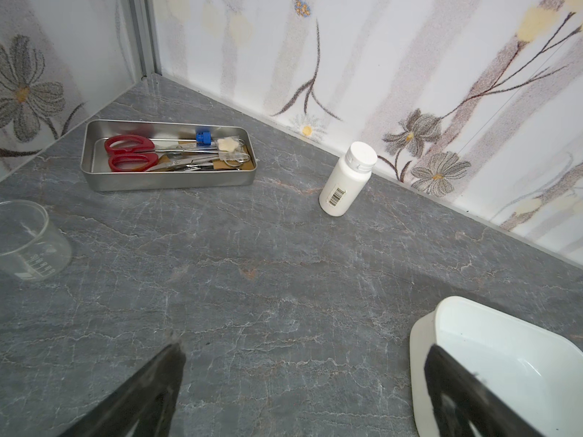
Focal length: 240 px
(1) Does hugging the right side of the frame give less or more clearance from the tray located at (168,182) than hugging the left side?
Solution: more
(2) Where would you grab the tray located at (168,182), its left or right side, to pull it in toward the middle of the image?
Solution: right
